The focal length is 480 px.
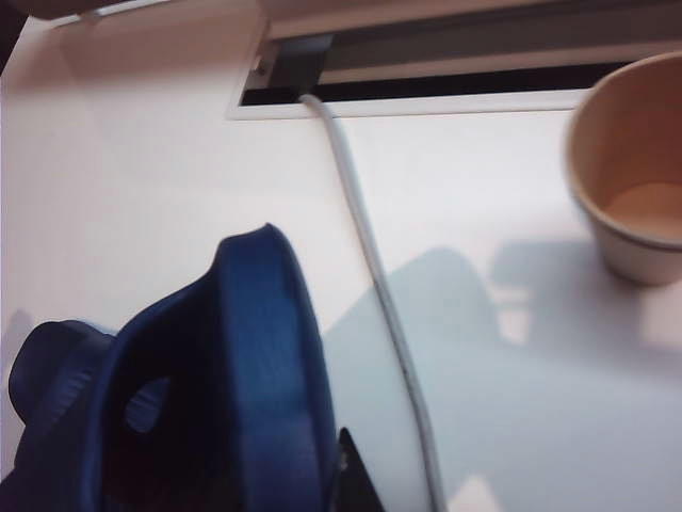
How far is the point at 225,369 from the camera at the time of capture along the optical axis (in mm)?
86

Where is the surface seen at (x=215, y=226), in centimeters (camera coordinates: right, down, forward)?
(-11.3, -2.4, 41.7)

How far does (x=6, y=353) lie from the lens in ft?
1.647

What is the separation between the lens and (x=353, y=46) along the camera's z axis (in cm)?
40.8

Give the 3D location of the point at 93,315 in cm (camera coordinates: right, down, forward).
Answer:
(-23.8, 5.7, 45.6)

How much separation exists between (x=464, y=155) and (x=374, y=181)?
66 millimetres

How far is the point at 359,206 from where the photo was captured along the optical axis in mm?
353

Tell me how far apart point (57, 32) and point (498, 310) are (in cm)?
73.4

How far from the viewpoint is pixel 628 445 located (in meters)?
0.235

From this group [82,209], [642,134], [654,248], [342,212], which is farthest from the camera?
[82,209]

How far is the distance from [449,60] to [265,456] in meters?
0.339

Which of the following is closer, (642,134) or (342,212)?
(642,134)

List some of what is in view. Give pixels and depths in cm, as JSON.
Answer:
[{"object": "held slipper", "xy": [234, 396], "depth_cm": 8.3}, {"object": "open cup", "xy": [630, 181], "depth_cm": 25.4}]

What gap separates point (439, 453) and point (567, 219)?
0.153 m

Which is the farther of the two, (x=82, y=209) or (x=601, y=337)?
(x=82, y=209)

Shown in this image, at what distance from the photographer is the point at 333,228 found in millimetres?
358

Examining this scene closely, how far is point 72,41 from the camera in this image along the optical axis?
2.158 ft

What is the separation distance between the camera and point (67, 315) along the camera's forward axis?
0.475 metres
